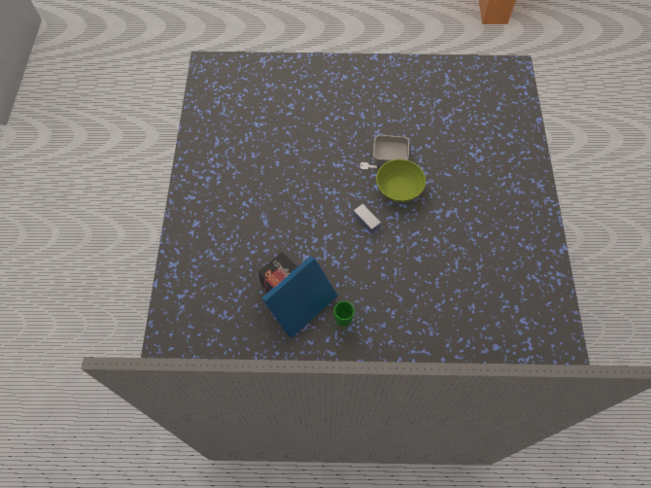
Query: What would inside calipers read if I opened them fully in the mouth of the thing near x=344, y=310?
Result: approximately 0.037 m
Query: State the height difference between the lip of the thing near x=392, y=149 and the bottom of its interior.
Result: approximately 0.022 m
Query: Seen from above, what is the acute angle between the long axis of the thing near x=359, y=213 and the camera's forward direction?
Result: approximately 39 deg
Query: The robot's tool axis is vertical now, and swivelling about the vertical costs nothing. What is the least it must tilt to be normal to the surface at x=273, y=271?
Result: approximately 0 deg
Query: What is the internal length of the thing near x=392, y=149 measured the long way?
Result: approximately 0.079 m
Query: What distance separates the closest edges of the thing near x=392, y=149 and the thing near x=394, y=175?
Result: approximately 0.008 m
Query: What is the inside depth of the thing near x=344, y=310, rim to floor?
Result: approximately 0.046 m
